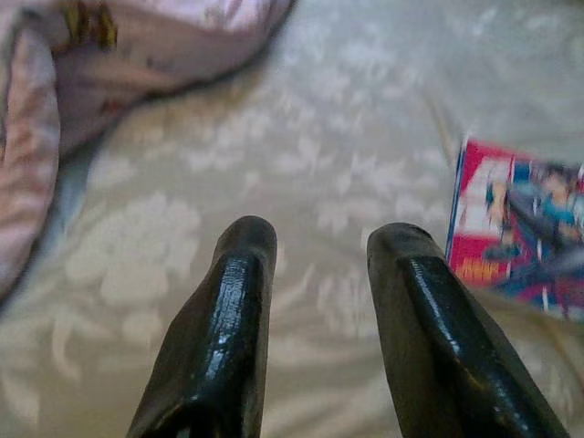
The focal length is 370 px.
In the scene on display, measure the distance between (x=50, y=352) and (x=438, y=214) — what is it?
300 mm

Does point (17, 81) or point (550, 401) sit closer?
point (550, 401)

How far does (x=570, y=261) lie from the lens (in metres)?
0.264

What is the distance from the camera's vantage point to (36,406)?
0.691 ft

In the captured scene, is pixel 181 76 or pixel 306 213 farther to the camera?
pixel 181 76

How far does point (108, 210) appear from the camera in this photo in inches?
12.12

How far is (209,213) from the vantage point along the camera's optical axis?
31.0 cm

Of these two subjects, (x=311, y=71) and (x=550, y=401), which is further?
(x=311, y=71)

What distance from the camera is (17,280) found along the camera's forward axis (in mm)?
260

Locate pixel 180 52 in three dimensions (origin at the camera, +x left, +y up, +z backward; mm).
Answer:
(125, 181, -399)

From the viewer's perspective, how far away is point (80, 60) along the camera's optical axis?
35.7 centimetres

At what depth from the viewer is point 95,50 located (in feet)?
1.199

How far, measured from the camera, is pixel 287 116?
41.1 cm

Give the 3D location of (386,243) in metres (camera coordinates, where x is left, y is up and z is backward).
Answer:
(-0.022, -0.006, -0.090)

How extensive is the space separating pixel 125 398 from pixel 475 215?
280mm

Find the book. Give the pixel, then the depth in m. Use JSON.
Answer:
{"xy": [516, 224], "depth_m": 0.289}

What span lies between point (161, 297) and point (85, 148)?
0.652 ft

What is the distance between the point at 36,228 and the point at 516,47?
0.646 metres
